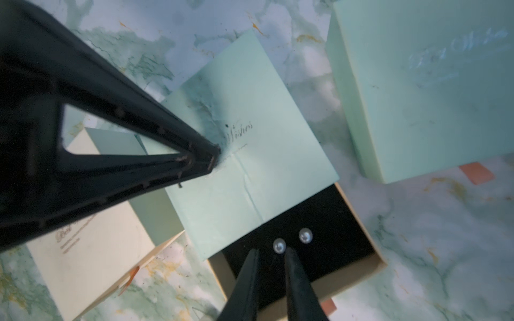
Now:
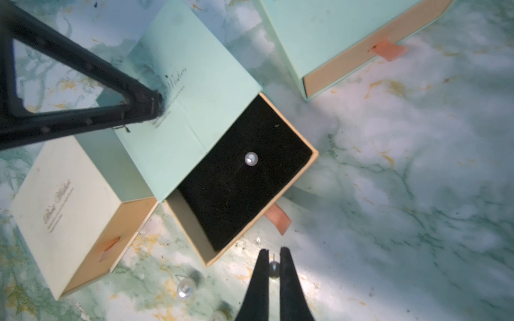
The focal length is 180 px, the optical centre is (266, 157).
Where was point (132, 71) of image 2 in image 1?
[184, 105]
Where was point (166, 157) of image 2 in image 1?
[215, 216]
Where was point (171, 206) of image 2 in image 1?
[211, 264]
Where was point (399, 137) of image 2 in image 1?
[448, 238]
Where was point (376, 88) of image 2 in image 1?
[437, 184]
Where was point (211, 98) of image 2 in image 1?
[278, 169]
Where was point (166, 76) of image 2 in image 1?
[226, 125]
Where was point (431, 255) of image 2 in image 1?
out of view
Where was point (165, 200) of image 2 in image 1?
[207, 259]
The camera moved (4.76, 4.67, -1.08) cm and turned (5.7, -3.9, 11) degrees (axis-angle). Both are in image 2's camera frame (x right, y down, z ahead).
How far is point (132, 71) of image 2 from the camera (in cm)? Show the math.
Same point in image 1: (184, 105)
Lens distortion: small
Corrected for the turn = (184, 105) rotated by (-5.7, 3.9, -11) degrees = (193, 140)
Parallax in y = 140 − 71 = 69 px
Pixels from centre = 140 − 157 = -17 px
Depth = (focal length × move down − pixels from centre × move ahead) / parallax = (180 × 4.67 − (-17) × (-1.08)) / 69 = (840.6 − 18.36) / 69 = 822.24 / 69 = 11.9 cm
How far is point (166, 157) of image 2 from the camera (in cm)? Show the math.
Same point in image 1: (215, 216)
Lens distortion: small
Corrected for the turn = (215, 216) rotated by (-5.7, 3.9, -11) degrees = (240, 243)
Parallax in y = 243 − 157 = 86 px
Pixels from centre = 243 − 157 = 86 px
Depth = (focal length × move down − pixels from centre × move ahead) / parallax = (180 × 4.67 − 86 × (-1.08)) / 86 = (840.6 − (-92.88)) / 86 = 933.48 / 86 = 10.9 cm
